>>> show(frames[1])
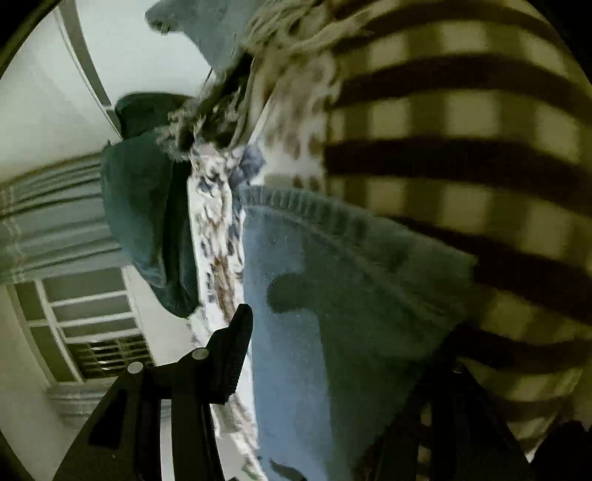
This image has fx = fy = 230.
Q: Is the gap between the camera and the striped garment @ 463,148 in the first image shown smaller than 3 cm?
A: no
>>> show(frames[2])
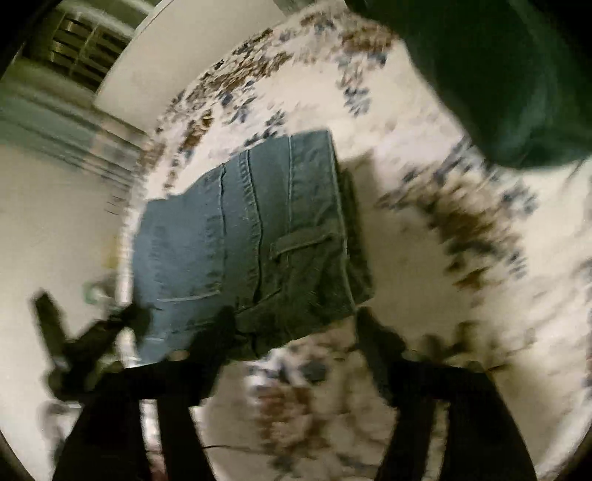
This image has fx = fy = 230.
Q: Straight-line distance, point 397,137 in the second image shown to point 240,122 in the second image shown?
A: 30.2 cm
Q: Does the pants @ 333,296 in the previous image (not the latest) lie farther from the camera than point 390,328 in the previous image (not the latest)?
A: yes
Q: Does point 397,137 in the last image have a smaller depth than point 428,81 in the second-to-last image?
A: no
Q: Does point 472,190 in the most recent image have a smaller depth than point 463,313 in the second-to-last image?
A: no
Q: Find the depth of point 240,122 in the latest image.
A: 38.7 cm
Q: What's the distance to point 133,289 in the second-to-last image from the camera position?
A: 160.1 cm
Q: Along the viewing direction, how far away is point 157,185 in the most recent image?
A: 53.5 cm
